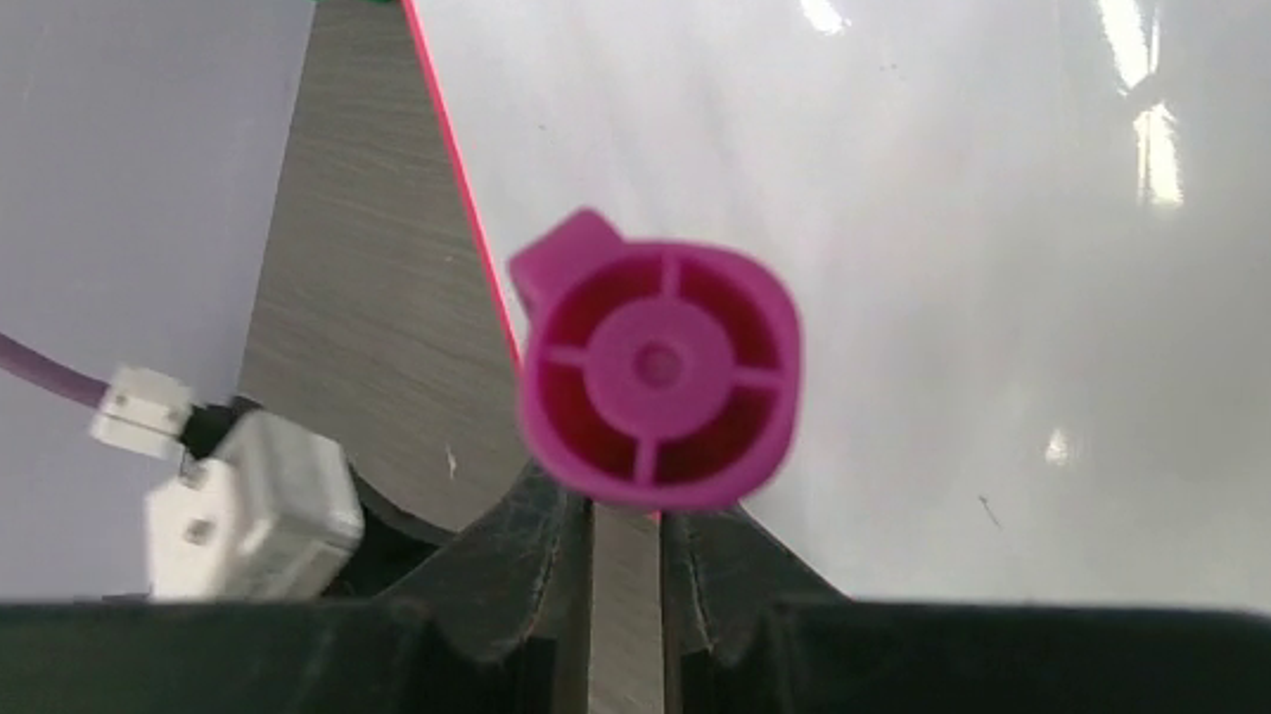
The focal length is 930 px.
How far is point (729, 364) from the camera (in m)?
0.07
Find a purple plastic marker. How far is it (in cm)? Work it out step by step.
Pixel: (660, 364)
Opposite edges: (522, 360), (800, 360)
Size in the image = 800 - 522 = 278 px
True size ≈ 2.1 cm
Distance = focal length · true size / size in the image = 930 · 2.1 / 278 = 7.0 cm
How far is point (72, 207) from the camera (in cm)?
71.9
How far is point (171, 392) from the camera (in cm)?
23.9
